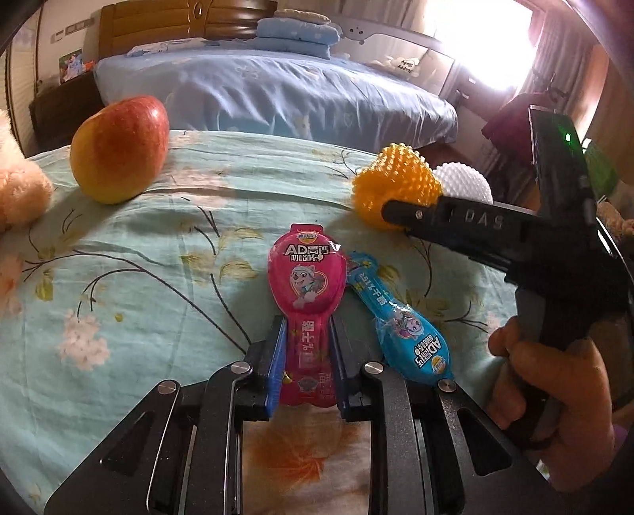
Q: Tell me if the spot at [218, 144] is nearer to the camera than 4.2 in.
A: no
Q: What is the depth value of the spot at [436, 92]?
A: That's 49.3 in.
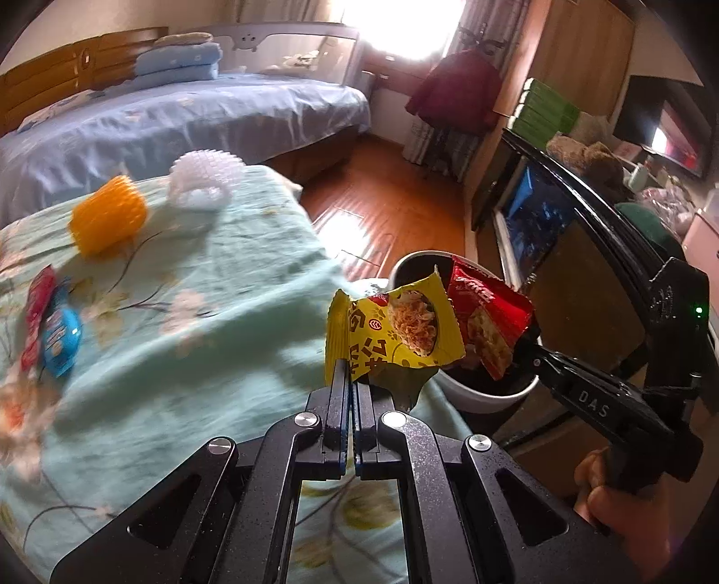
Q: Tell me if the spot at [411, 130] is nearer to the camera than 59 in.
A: no
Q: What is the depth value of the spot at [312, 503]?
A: That's 4.4 in.
